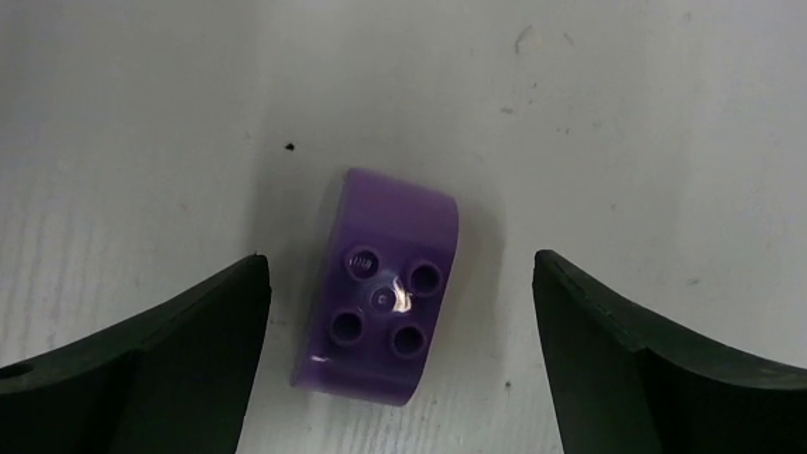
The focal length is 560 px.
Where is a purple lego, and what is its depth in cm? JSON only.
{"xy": [394, 238], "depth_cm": 14.3}
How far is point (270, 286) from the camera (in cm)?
15.2
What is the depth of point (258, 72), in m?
0.154
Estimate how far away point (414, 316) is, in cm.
14.4
